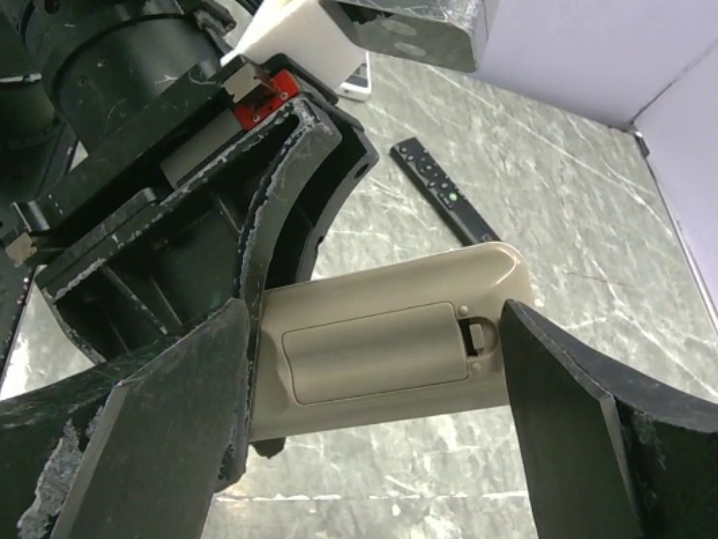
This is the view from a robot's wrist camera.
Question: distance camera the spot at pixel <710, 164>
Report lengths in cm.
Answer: 69.7 centimetres

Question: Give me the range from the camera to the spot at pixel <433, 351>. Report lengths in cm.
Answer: 15.7 centimetres

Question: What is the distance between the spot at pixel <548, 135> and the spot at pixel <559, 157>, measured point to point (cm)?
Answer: 3.8 centimetres

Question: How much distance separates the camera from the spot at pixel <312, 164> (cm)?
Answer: 15.3 centimetres

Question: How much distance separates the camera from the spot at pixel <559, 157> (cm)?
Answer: 67.7 centimetres

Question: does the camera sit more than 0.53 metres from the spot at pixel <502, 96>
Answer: yes

